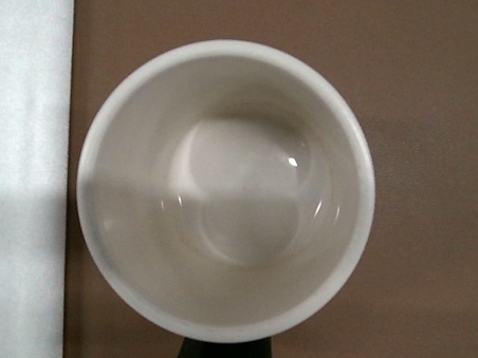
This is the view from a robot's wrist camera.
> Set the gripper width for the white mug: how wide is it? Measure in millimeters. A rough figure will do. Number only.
94
